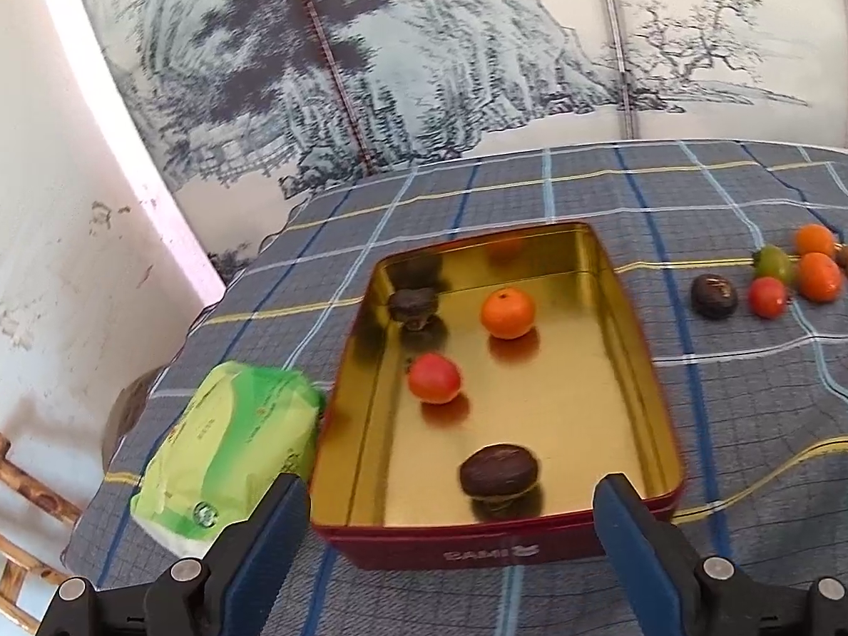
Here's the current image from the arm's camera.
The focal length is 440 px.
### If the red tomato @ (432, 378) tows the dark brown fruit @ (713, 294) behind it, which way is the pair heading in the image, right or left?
left

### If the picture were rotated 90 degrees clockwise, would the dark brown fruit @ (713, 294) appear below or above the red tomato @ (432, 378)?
below

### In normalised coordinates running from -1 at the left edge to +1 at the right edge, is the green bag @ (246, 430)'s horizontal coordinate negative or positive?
negative

